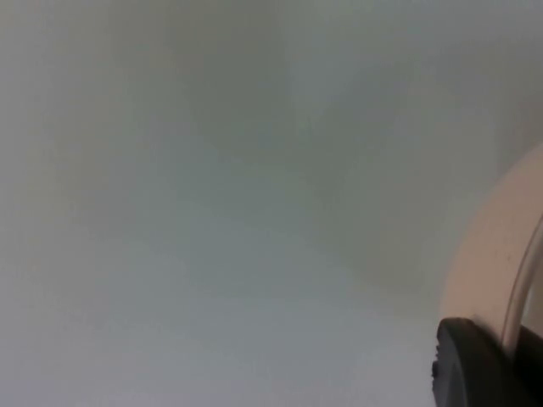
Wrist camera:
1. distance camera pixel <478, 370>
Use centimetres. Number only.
9.2
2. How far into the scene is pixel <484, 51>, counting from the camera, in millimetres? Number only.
232
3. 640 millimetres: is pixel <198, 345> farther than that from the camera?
no
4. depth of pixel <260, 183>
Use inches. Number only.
9.8
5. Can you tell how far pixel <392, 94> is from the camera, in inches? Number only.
9.4
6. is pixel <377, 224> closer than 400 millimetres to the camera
yes
